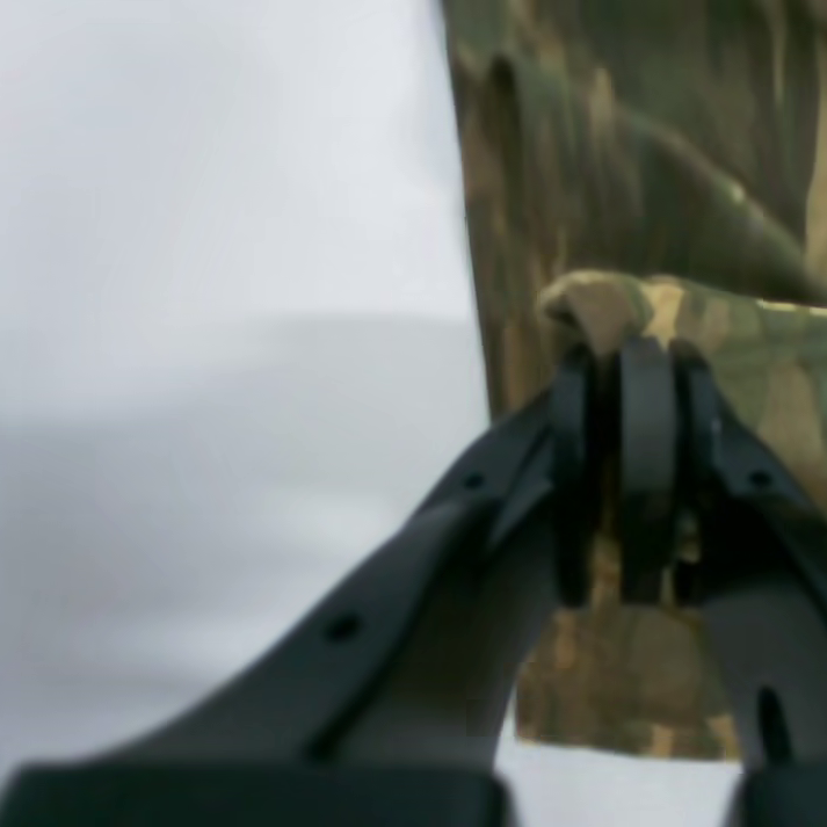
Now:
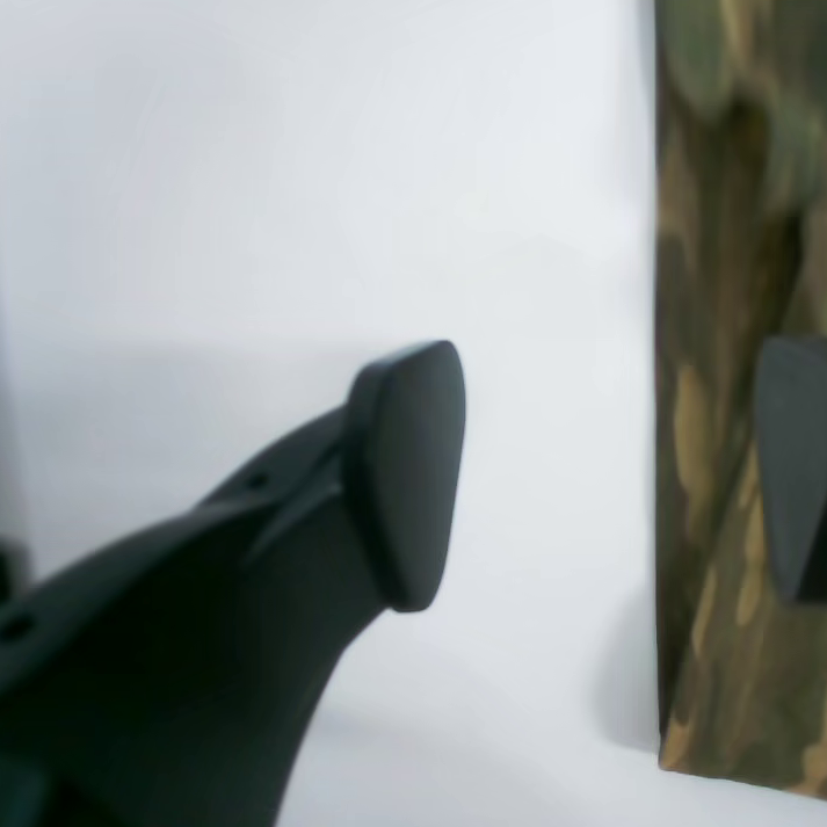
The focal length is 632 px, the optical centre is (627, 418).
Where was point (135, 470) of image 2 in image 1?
out of view
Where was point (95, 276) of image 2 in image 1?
out of view
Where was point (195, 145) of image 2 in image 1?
[18, 73]
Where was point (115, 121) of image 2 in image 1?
out of view
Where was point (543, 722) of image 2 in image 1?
hidden
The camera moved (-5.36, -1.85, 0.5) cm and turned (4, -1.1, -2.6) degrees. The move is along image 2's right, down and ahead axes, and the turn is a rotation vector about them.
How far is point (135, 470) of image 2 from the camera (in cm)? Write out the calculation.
In image 1: out of view, so can't triangulate
Depth by eye ~ 25.6 cm
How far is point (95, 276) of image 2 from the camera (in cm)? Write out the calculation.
In image 1: out of view, so can't triangulate
Depth by eye ~ 25.6 cm
